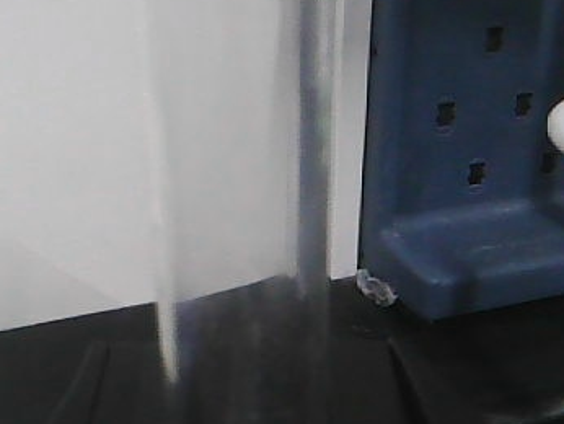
Along the camera's viewing axis, the point at (251, 74) is 8.7 centimeters out.
Measured from the camera, the point at (346, 238) is 67.6 centimeters away.
The distance from the camera to the point at (315, 330) is 9.6 centimeters.
Comparing the point at (344, 85) with the point at (268, 101), the nearer to the camera is the point at (268, 101).
A straight line from the point at (346, 238) to the point at (251, 74) would be 59.3 centimeters long.
The depth at the point at (323, 57) is 9.2 centimeters.
The range from the camera to the point at (170, 403) is 9.4 centimeters.
The direct distance between the point at (315, 330) and the point at (268, 101) works out to 2.8 centimeters.
